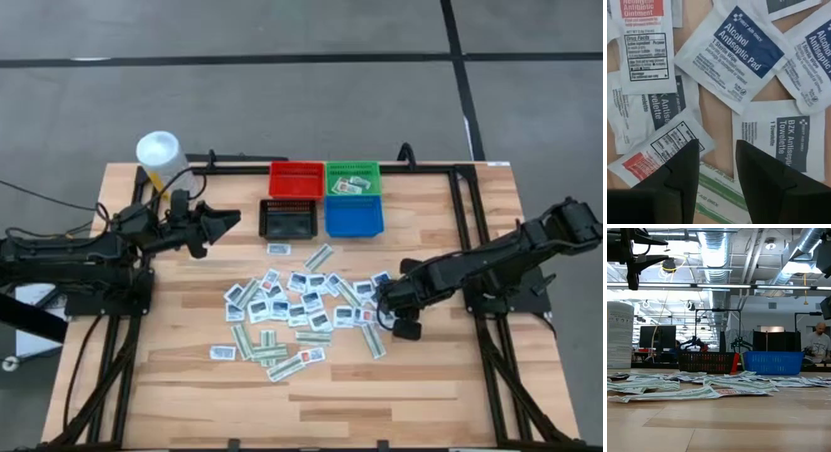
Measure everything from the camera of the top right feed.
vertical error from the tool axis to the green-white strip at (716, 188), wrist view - Down: 3.4 cm.
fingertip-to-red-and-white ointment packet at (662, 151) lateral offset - Left: 3.2 cm.
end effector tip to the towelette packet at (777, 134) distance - 3.9 cm.
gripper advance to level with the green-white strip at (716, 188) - 0.8 cm.
